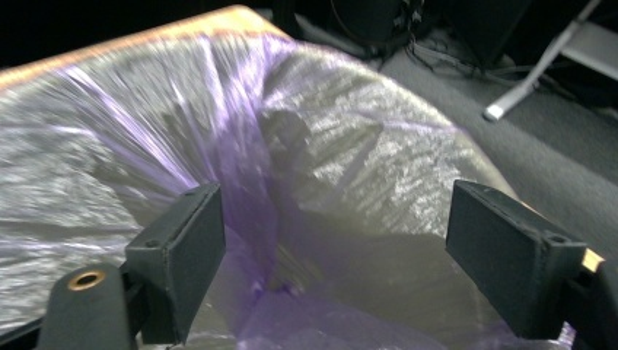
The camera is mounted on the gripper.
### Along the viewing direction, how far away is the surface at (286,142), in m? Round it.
0.15 m

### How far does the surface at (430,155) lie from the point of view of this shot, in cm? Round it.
13 cm

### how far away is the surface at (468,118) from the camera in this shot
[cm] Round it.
148 cm

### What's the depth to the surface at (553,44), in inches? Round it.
57 in

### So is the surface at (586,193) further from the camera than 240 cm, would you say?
no

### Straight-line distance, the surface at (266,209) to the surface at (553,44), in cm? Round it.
184 cm

